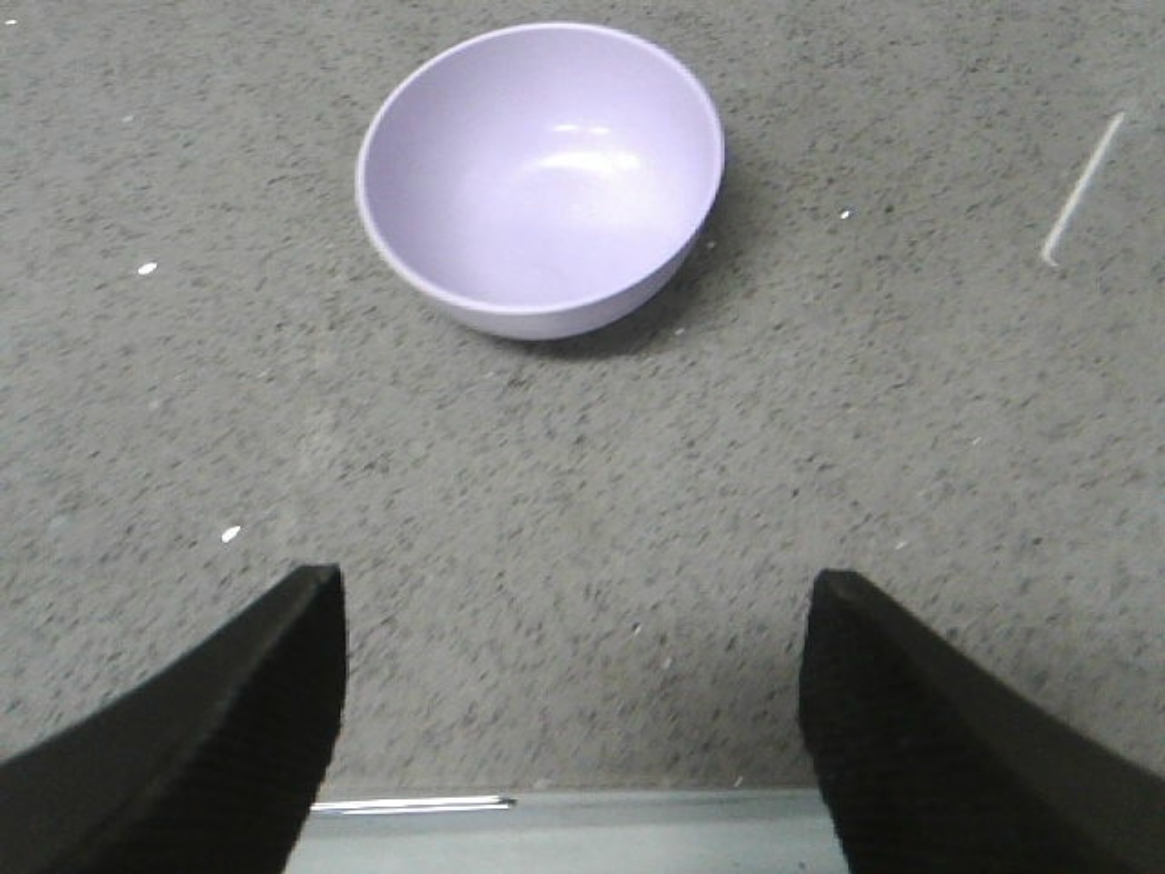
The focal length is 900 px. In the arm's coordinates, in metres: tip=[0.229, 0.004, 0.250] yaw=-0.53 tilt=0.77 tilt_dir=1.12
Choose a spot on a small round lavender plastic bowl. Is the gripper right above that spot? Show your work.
Small round lavender plastic bowl: pixel (539, 172)
Going straight down, the gripper lands at: (609, 726)
Gap right in the image ~ -0.028 m
Gap up in the image ~ 0.216 m
Image right, in the arm's axes = (cos(yaw), sin(yaw)) = (cos(-0.53), sin(-0.53)) = (0.863, -0.506)
Image up, in the arm's axes = (-sin(yaw), cos(yaw)) = (0.506, 0.863)
Move = gap right * image right + gap up * image up = -0.028 * (0.863, -0.506) + 0.216 * (0.506, 0.863) = (0.085, 0.201) m
Target = tip + move = (0.229, 0.004) + (0.085, 0.201) = (0.314, 0.205) m
Distance to move = sqrt(0.085**2 + 0.201**2) = 0.218 m
Lined up (within 0.02 m)? 0.218 >= 0.02, so no
